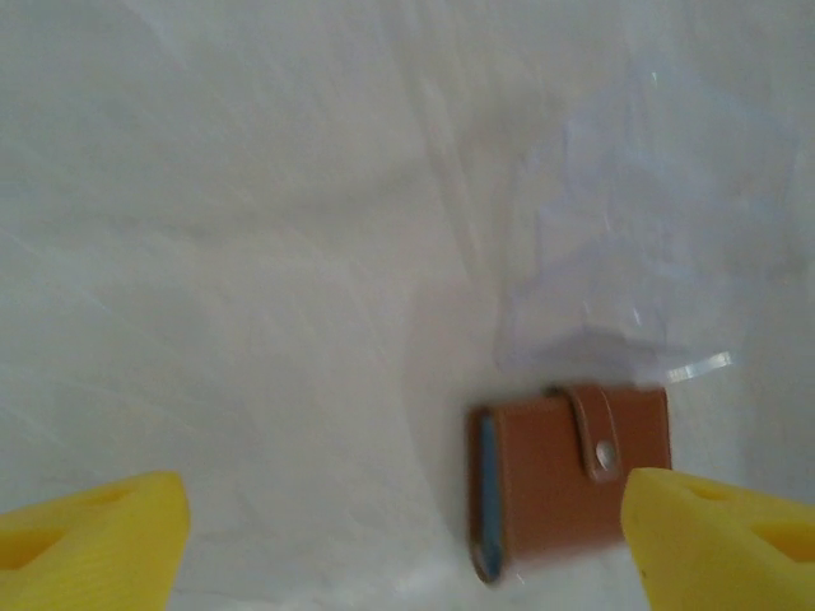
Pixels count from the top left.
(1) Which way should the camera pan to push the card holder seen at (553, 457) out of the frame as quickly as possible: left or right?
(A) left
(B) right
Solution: A
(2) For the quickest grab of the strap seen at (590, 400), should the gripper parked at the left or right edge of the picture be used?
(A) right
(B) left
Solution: A
